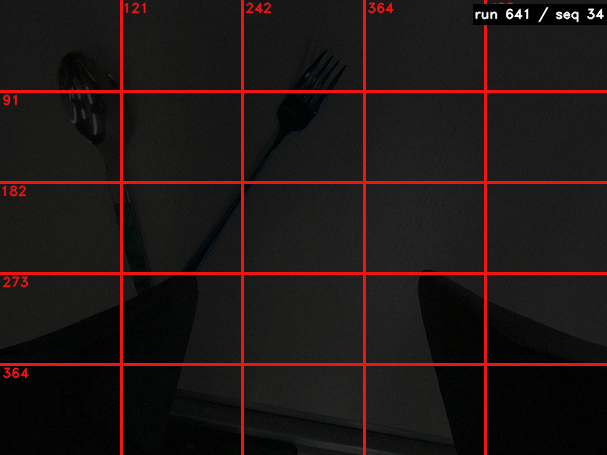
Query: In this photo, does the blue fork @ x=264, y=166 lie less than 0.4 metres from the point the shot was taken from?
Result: yes
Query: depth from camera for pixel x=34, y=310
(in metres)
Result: 0.304 metres
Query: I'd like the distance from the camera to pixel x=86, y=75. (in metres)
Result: 0.231 metres
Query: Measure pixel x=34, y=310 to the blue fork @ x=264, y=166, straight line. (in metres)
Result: 0.218 metres
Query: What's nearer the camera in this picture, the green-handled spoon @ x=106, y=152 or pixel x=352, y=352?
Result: the green-handled spoon @ x=106, y=152
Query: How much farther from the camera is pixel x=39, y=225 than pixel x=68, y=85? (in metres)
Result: 0.050 metres
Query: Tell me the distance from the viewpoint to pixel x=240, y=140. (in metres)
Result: 0.272 metres
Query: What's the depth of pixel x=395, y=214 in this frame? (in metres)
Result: 0.297 metres
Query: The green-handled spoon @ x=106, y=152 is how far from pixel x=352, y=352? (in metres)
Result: 0.251 metres
